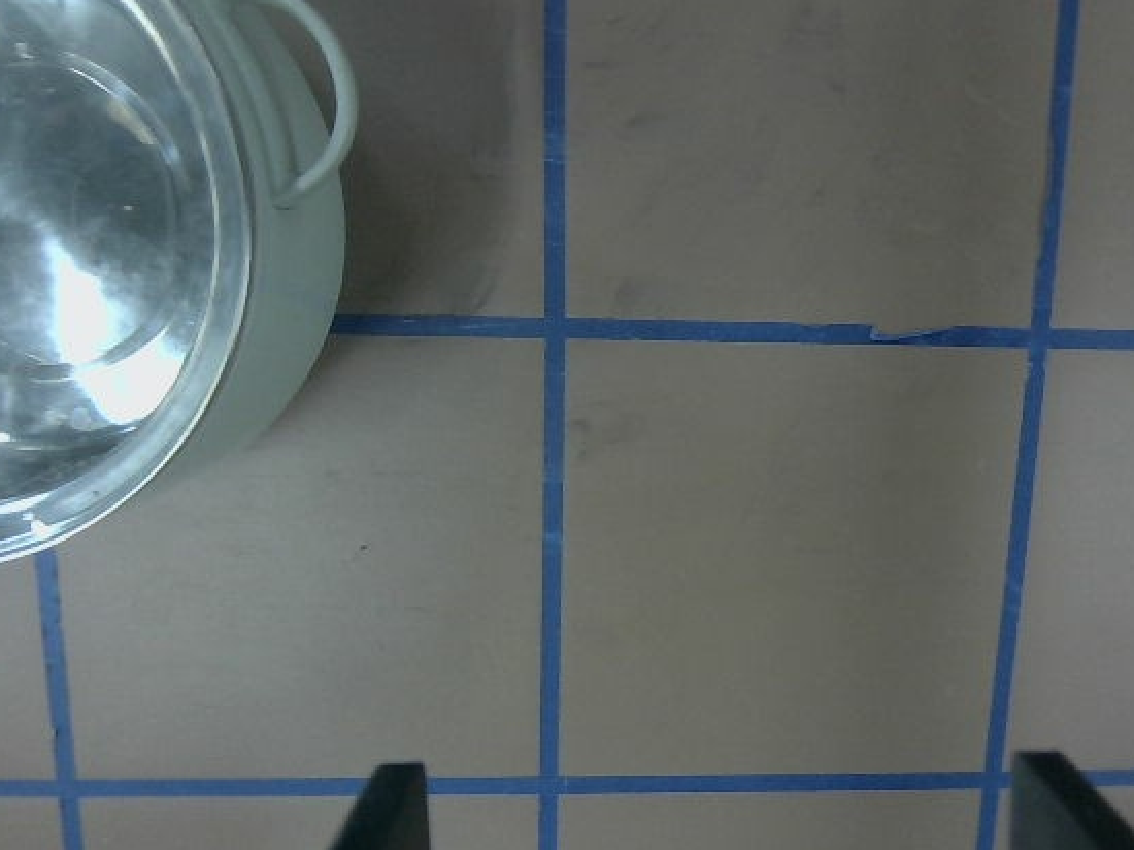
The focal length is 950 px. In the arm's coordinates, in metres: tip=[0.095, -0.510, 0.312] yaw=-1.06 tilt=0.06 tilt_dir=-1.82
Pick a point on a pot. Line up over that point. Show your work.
Pot: pixel (161, 227)
Spot straight below the gripper: (640, 460)
Error right in the image ≈ -0.195 m
Error up in the image ≈ 0.112 m
Image right, in the arm's axes = (cos(yaw), sin(yaw)) = (cos(-1.06), sin(-1.06)) = (0.489, -0.872)
Image up, in the arm's axes = (-sin(yaw), cos(yaw)) = (0.872, 0.489)
Move = error right · image right + error up · image up = -0.195 · (0.489, -0.872) + 0.112 · (0.872, 0.489) = (0.002, 0.225) m
New position = tip + move = (0.095, -0.510) + (0.002, 0.225) = (0.097, -0.285) m
Distance to move = √(0.002² + 0.225²) = 0.225 m
Lined up to begin with (within 0.02 m)? 0.225 ≥ 0.02, so no
